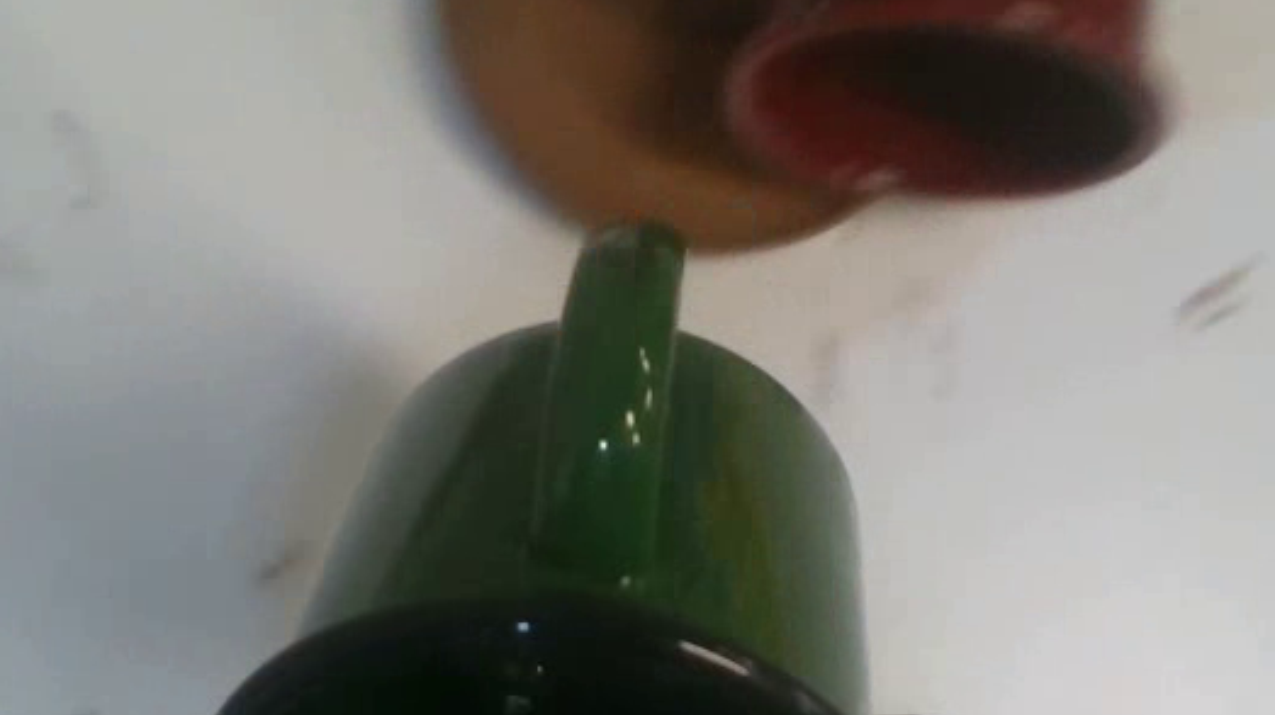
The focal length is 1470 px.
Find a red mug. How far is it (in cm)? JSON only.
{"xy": [879, 83], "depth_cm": 35.9}
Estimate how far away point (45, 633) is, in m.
0.413
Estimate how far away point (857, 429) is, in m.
0.406
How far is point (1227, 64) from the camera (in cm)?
40.9
